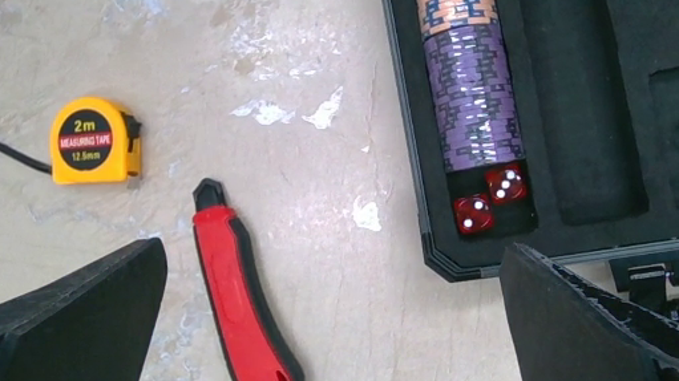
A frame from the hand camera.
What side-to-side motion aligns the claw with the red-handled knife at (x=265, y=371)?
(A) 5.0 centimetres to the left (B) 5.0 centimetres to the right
(A) 5.0 centimetres to the left
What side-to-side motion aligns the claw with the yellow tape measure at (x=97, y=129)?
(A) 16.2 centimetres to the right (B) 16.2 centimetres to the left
(B) 16.2 centimetres to the left
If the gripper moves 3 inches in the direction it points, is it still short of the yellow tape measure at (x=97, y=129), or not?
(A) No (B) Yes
(B) Yes
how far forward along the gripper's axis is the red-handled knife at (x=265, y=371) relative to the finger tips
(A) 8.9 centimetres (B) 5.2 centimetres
(B) 5.2 centimetres
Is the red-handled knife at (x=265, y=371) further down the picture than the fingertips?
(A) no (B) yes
(B) yes
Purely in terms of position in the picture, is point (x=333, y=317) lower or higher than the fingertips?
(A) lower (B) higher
(A) lower
